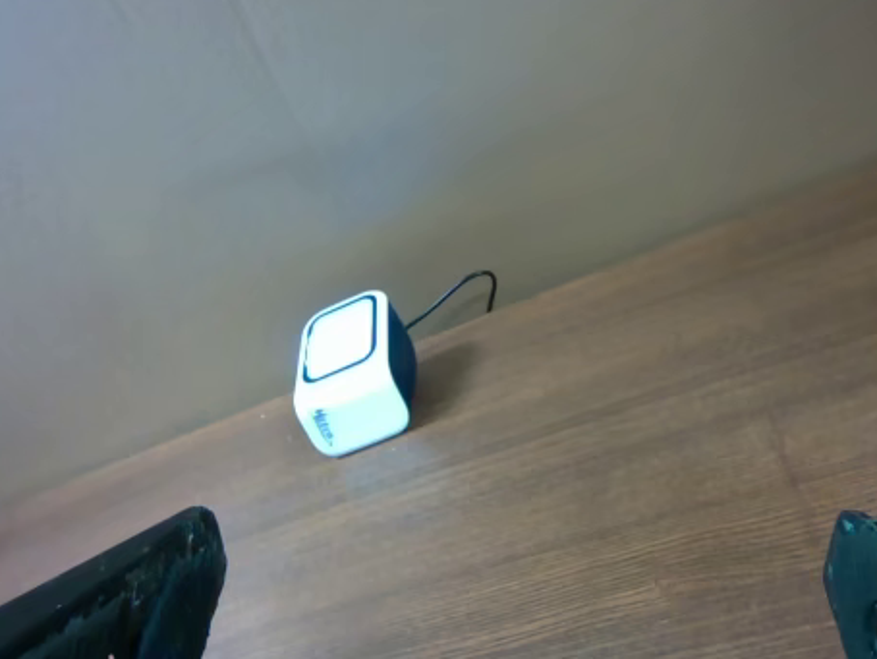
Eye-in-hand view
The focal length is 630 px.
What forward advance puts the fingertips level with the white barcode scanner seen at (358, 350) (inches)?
15 in
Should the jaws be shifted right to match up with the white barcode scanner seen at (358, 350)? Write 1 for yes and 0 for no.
0
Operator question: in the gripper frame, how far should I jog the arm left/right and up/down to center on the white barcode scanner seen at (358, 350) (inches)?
left: 6 in, down: 7 in
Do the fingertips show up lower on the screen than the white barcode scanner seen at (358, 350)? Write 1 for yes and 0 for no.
1
